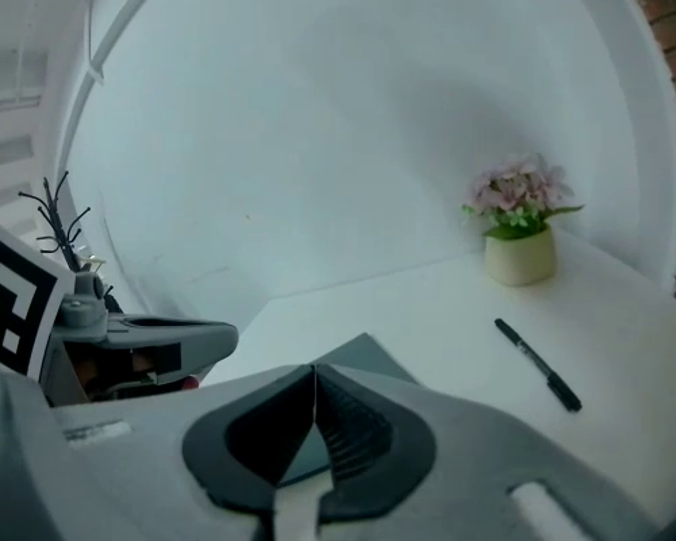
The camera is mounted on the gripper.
What margin of depth does the spot at [279, 307] have over the spot at [406, 336] (millimeters)?
=> 256 mm
I'd like to know how much farther the spot at [153, 207] is than the spot at [326, 165] from where the camera is. I need it in millimeters.
=> 177 mm
I need to know if the spot at [396, 249] is closer than 1000 mm to the camera. (yes/no)
=> yes
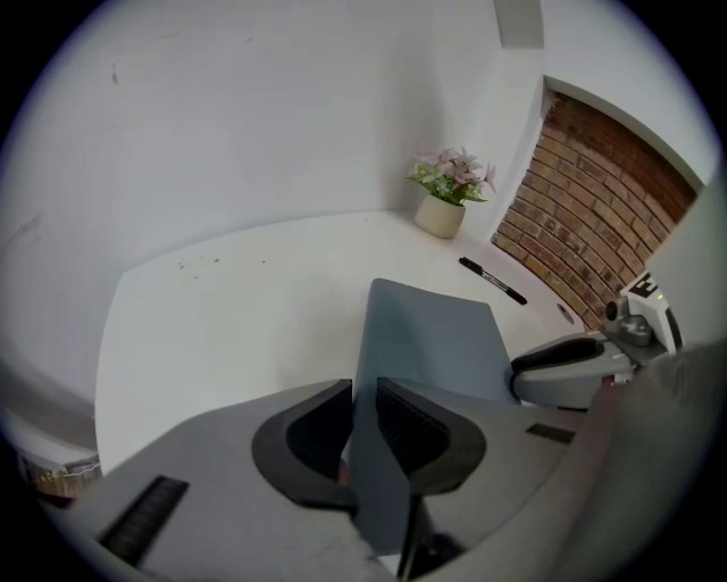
What margin of depth does the spot at [332, 248] have over the notebook @ [439, 341] (millimeters)?
=> 101 mm
I'd like to know how much farther the spot at [278, 334] is than the spot at [267, 368] from where the camera is. I need it in millimeters.
=> 23 mm
I need to know if the spot at [389, 221] is closer than 900 mm to the camera. (yes/no)
=> yes
